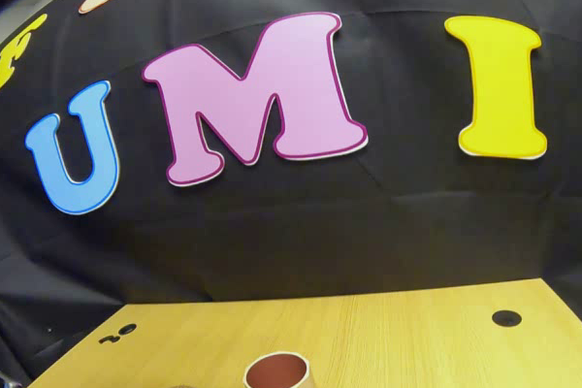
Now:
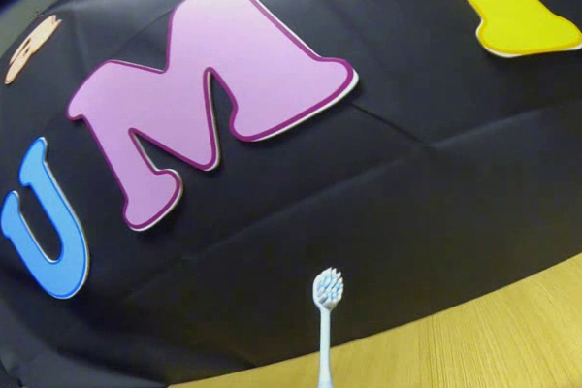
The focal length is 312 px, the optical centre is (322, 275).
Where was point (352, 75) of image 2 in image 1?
[364, 139]
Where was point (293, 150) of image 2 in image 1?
[308, 172]
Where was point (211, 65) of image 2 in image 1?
[278, 92]
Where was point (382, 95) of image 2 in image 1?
[377, 157]
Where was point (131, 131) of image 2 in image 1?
[198, 114]
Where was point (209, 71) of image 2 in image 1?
[274, 96]
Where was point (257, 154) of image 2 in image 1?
[283, 167]
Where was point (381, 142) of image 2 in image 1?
[363, 185]
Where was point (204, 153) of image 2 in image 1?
[248, 153]
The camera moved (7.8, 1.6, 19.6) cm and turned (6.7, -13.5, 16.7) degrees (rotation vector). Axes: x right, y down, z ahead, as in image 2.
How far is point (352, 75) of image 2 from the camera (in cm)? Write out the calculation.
Match in image 1: (364, 139)
Lens distortion: too large to triangulate
Estimated depth ≈ 26.1 cm
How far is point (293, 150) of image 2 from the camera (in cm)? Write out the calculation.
Match in image 1: (308, 172)
Lens distortion: too large to triangulate
Estimated depth ≈ 31.5 cm
